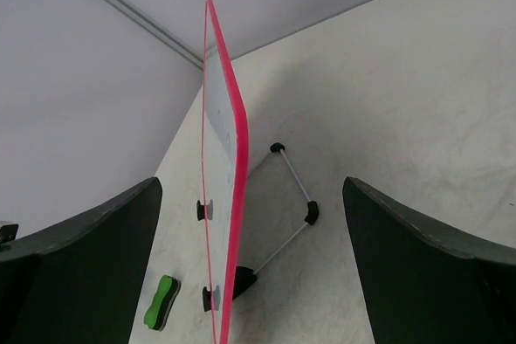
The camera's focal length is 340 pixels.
Input: Along the gripper's forward direction, how far do the fingertips have left to the green eraser?
Output: Around 4.1 cm
Input: Is the gripper to the left of the green eraser in the image?
Output: No
